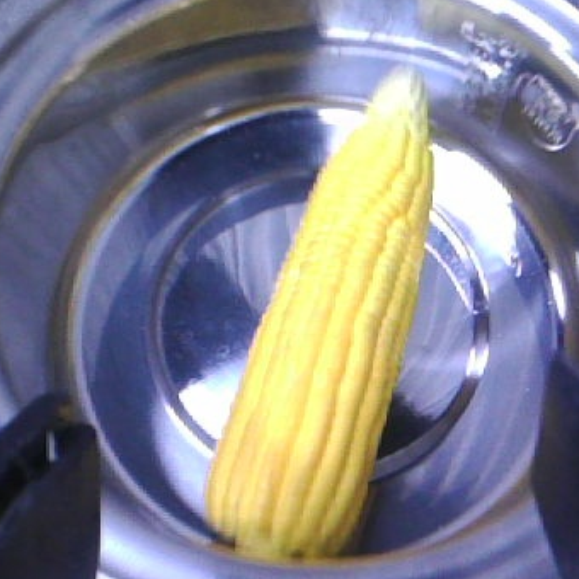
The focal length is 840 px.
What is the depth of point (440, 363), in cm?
30.8
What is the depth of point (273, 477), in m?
0.245
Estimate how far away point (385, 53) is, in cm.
32.4
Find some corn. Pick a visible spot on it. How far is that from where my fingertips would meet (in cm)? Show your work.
Where the fingertips would meet: pixel (315, 448), depth ≈ 11.7 cm
Corn: pixel (286, 493), depth ≈ 24.2 cm
Ahead = object depth - fingertip depth = 24.2 - 11.7 = 12.5 cm
Right of the fingertips ≈ -0.5 cm
Down from the fingertips ≈ 4.7 cm
Distance = sqrt(ahead^2 + right^2 + down^2) = sqrt(12.5^2 + (-0.5)^2 + 4.7^2) = 13.4 cm
